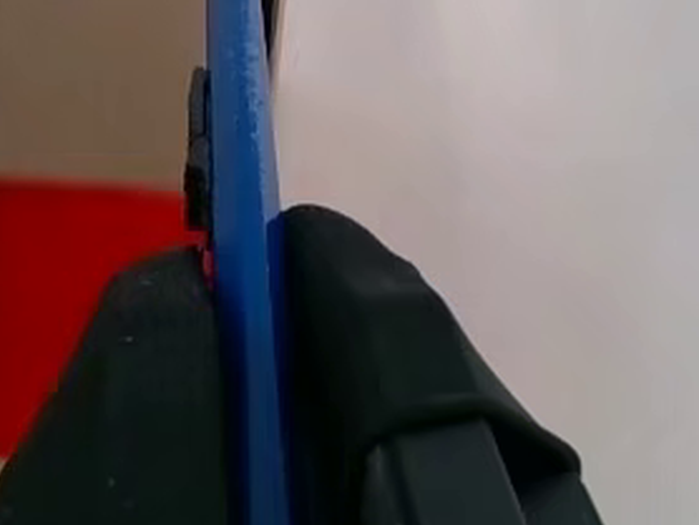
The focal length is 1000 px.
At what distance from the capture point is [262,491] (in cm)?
6.6

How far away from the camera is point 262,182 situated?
0.292 feet

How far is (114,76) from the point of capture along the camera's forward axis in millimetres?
163

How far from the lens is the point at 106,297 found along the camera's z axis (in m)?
0.08

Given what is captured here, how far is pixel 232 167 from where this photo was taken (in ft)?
0.30

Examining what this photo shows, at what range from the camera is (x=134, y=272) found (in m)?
0.08

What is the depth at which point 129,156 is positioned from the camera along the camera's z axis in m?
0.16

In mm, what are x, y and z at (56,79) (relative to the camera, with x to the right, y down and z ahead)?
(-50, -31, 162)

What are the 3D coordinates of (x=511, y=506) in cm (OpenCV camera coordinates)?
(0.9, 1.4, 6.1)

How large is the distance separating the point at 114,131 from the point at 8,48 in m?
0.03

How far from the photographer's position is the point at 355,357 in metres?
0.07

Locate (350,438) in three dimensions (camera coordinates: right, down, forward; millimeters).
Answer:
(0, 11, 64)

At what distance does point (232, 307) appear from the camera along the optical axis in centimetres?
7.7
